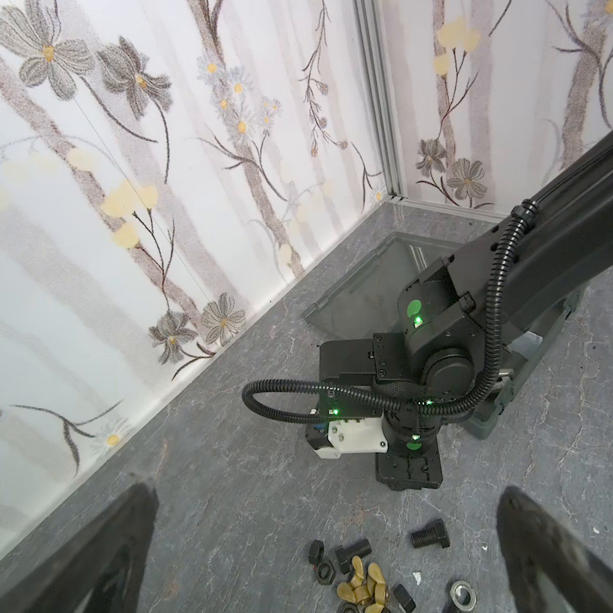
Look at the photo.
In the left-right direction, the black screw @ (431,535) is displaced from the claw by 5 inches to the right.
To be level with the black screw @ (431,535), the gripper must still advance 7 inches.
